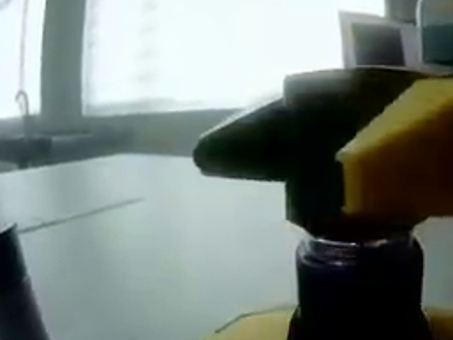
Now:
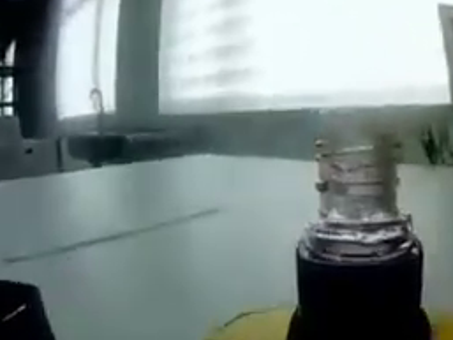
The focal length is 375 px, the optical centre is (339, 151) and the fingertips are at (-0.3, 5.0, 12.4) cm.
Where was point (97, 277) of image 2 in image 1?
[44, 275]
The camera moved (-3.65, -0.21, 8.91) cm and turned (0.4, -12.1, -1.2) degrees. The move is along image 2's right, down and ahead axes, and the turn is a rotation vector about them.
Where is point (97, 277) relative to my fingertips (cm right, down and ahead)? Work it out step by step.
Same point in image 1: (44, 275)
Lens distortion: too large to triangulate
Depth ~ 24.5 cm
Right of the camera ~ -19.6 cm
Down from the camera ~ 10.3 cm
From the fingertips = (right, down, depth) - fingertips = (-19.6, 10.3, 24.5) - (-0.3, 5.0, 12.4) = (-19.3, 5.3, 12.1) cm
Between the fingers? no
